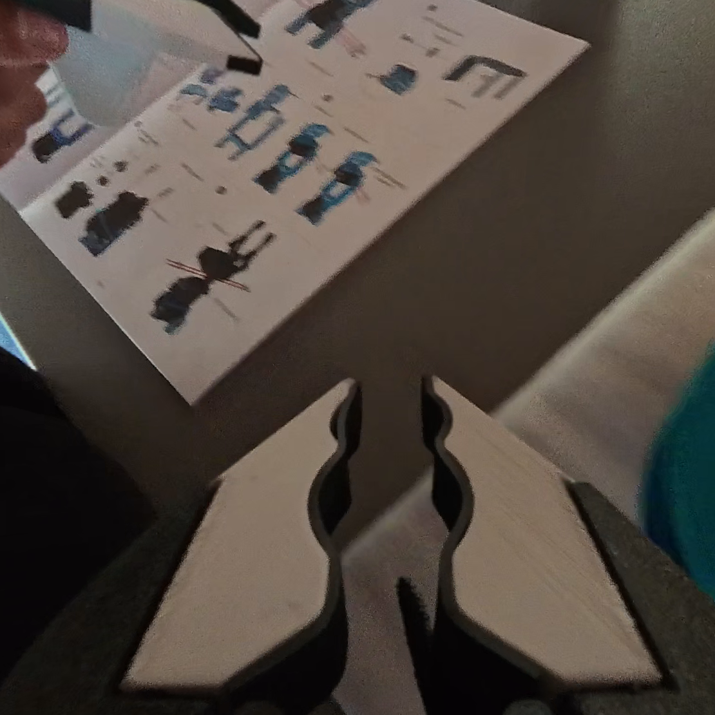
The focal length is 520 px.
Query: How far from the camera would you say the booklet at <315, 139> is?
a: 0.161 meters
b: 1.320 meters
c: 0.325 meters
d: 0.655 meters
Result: c: 0.325 meters
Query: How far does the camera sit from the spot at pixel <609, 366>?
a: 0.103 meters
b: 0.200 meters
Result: b: 0.200 meters
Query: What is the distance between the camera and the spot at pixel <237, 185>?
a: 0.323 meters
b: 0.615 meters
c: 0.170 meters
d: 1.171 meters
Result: a: 0.323 meters
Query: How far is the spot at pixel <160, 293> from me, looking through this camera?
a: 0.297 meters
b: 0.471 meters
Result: a: 0.297 meters
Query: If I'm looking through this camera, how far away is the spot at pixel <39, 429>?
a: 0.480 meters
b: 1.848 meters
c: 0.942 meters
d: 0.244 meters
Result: d: 0.244 meters
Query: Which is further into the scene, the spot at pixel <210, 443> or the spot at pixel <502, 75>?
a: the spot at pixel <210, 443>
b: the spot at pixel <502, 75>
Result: b: the spot at pixel <502, 75>
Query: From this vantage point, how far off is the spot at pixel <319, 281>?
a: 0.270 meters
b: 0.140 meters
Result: a: 0.270 meters
